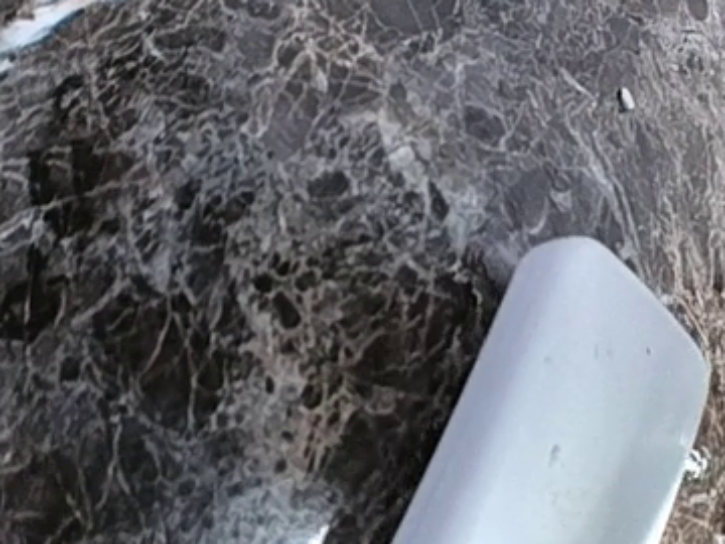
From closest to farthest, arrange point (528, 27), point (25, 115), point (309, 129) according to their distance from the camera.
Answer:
point (25, 115)
point (309, 129)
point (528, 27)

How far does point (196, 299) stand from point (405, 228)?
4.1 cm

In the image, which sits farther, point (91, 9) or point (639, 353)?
point (639, 353)

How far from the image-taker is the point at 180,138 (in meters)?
0.103

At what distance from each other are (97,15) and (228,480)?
0.075 m

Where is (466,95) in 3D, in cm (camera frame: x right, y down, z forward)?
(2.1, -3.5, 13.5)

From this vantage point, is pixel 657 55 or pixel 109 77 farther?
pixel 657 55

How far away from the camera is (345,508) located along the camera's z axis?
0.108 metres

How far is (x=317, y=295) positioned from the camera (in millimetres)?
111

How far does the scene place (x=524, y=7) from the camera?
0.149 meters

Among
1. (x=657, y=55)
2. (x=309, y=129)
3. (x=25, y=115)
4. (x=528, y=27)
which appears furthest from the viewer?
(x=657, y=55)

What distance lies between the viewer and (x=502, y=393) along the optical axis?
10.6cm

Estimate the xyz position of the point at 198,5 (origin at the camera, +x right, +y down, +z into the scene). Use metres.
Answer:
(-0.027, -0.045, 0.108)

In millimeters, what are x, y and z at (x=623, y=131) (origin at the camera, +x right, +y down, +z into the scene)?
(64, -35, 161)

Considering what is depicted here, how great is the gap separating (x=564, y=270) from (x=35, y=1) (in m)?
0.098

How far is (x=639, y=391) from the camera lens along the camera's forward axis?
12.1 centimetres

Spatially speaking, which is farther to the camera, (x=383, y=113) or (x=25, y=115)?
(x=383, y=113)

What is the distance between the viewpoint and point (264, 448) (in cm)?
10.3

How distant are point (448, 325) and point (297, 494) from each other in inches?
1.62

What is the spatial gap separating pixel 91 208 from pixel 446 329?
64mm

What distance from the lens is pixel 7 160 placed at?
0.089m

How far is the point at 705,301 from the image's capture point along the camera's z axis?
0.171m

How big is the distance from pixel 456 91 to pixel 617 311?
53mm
